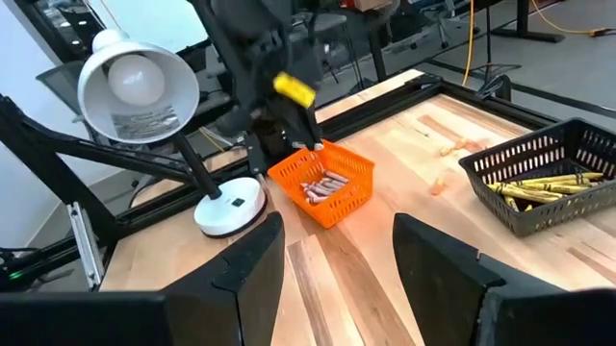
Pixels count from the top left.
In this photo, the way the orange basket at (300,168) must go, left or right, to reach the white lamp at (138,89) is left.
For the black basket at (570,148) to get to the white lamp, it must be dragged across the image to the left.
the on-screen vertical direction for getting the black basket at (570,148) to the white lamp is up
